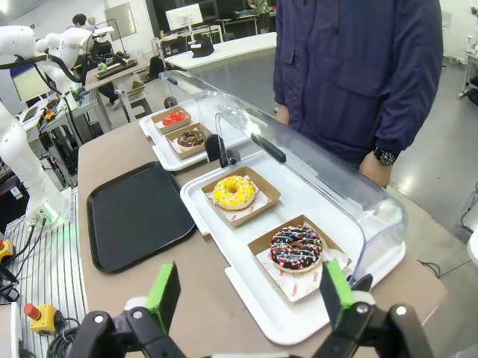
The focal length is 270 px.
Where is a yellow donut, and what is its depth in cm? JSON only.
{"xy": [234, 192], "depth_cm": 60.2}
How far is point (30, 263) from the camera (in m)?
0.741
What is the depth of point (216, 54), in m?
1.775
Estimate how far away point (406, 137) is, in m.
0.531
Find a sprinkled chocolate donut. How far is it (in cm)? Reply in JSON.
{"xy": [296, 246], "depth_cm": 44.8}
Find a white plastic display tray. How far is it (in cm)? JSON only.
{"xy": [286, 322], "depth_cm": 38.3}
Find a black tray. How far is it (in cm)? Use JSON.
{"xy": [138, 215], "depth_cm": 63.2}
